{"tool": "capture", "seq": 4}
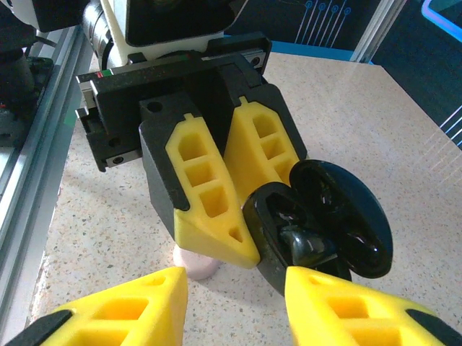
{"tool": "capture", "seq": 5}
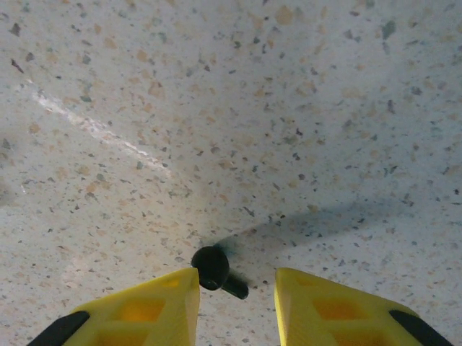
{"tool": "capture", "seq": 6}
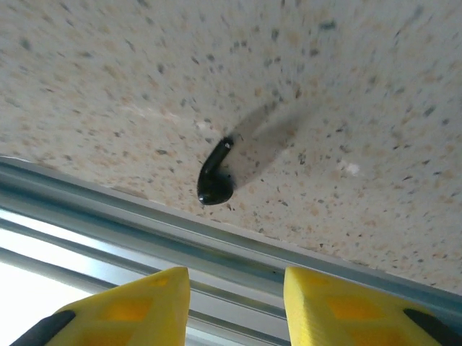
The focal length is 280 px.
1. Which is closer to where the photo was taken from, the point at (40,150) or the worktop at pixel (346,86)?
the worktop at pixel (346,86)
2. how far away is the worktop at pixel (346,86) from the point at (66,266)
20.4 cm
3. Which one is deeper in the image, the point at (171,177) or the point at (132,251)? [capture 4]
the point at (132,251)
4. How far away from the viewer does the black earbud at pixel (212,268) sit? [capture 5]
10.2 cm
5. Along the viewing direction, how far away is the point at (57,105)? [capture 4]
41.6 cm
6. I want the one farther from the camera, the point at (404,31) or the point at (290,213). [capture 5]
the point at (290,213)
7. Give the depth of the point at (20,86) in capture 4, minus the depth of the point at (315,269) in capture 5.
25.4 cm
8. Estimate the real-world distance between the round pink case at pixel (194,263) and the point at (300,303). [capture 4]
22.0 cm
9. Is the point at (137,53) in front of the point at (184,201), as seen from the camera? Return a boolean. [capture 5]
true
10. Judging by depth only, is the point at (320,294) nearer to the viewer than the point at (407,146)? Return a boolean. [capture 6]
true
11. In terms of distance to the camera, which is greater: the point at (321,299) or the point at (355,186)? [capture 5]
the point at (355,186)
